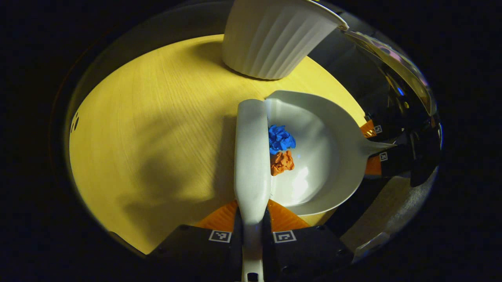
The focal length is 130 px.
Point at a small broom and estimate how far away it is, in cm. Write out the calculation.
Pixel: (251, 152)
Endpoints: (234, 190), (270, 190)
Size in pixels = 270 - 234 = 36 px
True size ~ 3.3 cm
Distance = focal length * true size / size in pixels = 130 * 3.3 / 36 = 11.9 cm
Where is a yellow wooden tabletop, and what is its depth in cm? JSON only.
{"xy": [157, 129], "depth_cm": 15.4}
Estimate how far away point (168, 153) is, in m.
0.150
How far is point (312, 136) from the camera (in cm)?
18.0
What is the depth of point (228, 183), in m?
0.161
